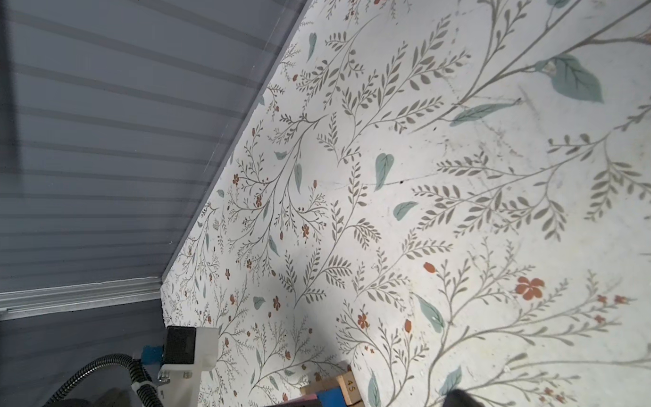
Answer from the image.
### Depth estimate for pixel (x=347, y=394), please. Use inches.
11.5

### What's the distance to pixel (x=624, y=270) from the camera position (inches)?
7.1

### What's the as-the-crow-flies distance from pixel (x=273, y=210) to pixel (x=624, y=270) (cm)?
32.0

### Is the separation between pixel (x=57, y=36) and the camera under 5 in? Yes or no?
No

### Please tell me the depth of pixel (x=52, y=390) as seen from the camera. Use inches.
23.9

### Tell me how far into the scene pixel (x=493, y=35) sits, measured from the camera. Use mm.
231

